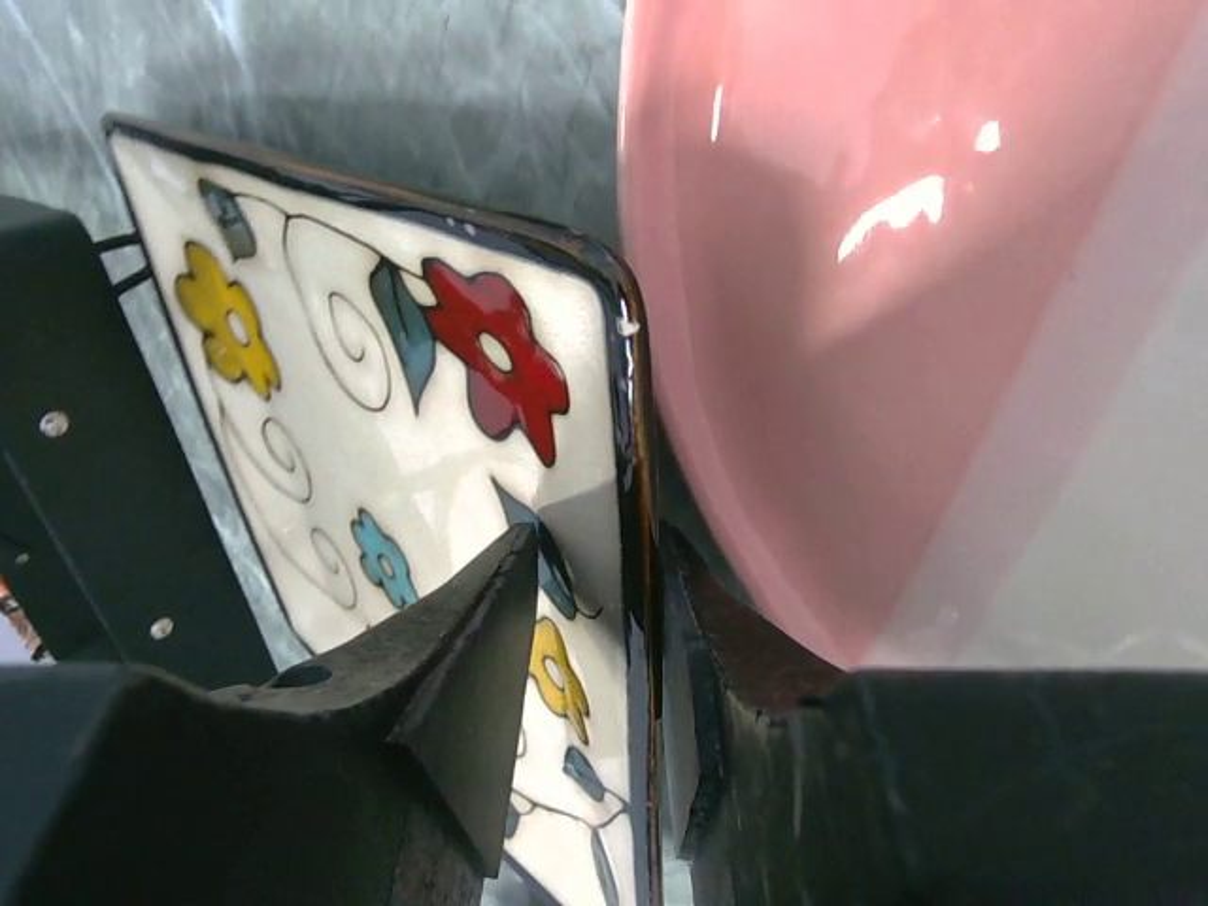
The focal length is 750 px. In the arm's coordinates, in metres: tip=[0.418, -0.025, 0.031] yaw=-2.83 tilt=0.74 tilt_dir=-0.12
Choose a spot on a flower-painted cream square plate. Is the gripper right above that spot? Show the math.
Flower-painted cream square plate: pixel (378, 416)
Going straight down, the gripper lands at: (592, 541)
Offset right in the picture: about -0.065 m
Offset up in the picture: about 0.007 m
Picture right, in the arm's axes = (cos(yaw), sin(yaw)) = (cos(-2.83), sin(-2.83)) = (-0.952, -0.307)
Picture up, in the arm's axes = (-sin(yaw), cos(yaw)) = (0.307, -0.952)
Move = offset right * picture right + offset up * picture up = -0.065 * (-0.952, -0.307) + 0.007 * (0.307, -0.952) = (0.064, 0.013) m
Goal = tip + move = (0.418, -0.025) + (0.064, 0.013) = (0.482, -0.012) m
Length of the move = sqrt(0.064^2 + 0.013^2) = 0.065 m
Lined up (within 0.02 m)? 0.065 >= 0.02, so no
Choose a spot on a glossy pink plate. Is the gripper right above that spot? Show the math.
Glossy pink plate: pixel (850, 284)
Going straight down, the gripper lands at: (592, 541)
Offset right in the picture: about 0.040 m
Offset up in the picture: about 0.061 m
Picture right, in the arm's axes = (cos(yaw), sin(yaw)) = (cos(-2.83), sin(-2.83)) = (-0.952, -0.307)
Picture up, in the arm's axes = (-sin(yaw), cos(yaw)) = (0.307, -0.952)
Move = offset right * picture right + offset up * picture up = 0.040 * (-0.952, -0.307) + 0.061 * (0.307, -0.952) = (-0.019, -0.070) m
Goal = tip + move = (0.418, -0.025) + (-0.019, -0.070) = (0.399, -0.095) m
Length of the move = sqrt((-0.019)^2 + (-0.070)^2) = 0.073 m
Lined up (within 0.02 m)? 0.073 >= 0.02, so no
